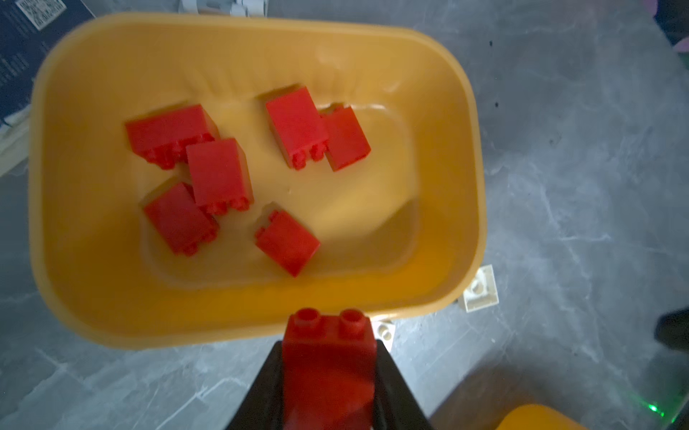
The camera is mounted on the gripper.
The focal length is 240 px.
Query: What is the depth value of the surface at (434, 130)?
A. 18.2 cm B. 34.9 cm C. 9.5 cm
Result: A.
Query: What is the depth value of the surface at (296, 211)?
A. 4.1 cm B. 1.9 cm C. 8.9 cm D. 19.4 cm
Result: D.
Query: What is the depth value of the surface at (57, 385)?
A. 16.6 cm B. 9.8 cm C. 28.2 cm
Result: A.
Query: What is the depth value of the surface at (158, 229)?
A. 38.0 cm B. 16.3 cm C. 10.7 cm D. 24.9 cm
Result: B.
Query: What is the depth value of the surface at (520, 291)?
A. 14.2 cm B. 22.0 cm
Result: B.
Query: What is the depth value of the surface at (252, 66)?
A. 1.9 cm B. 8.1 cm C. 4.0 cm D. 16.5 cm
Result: D.
